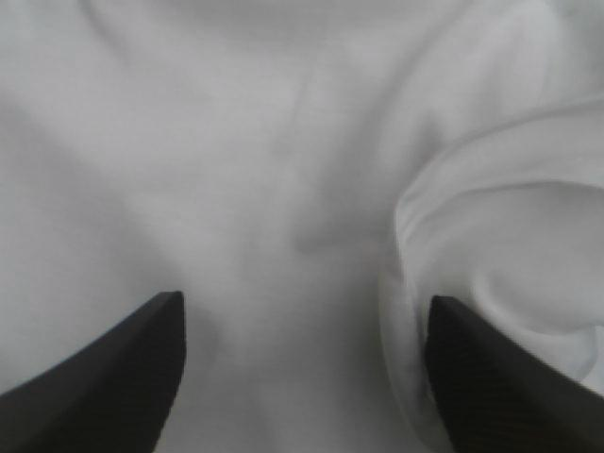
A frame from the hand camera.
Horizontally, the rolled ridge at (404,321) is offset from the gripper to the right.
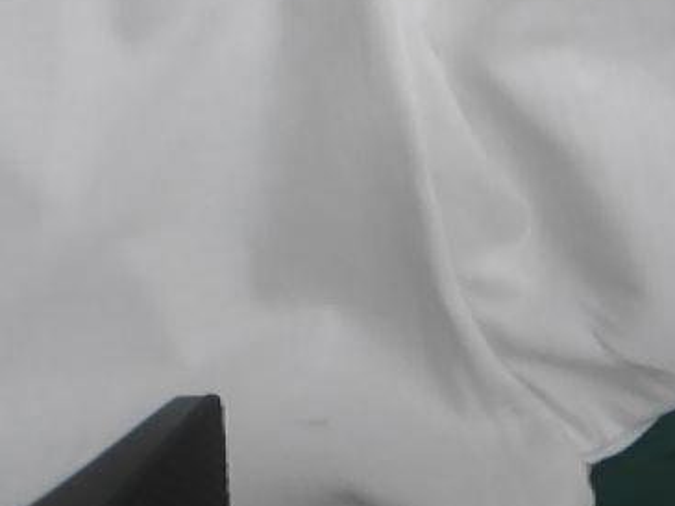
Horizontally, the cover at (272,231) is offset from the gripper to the left.
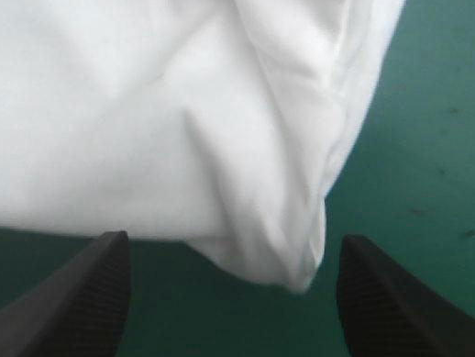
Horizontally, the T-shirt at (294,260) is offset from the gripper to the right.
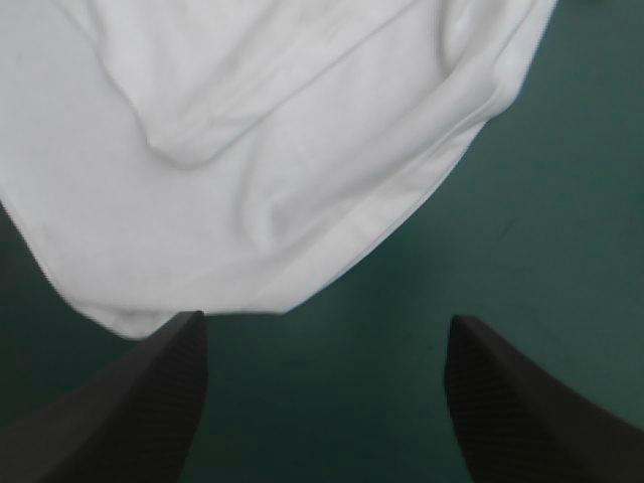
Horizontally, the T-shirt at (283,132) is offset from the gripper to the left.
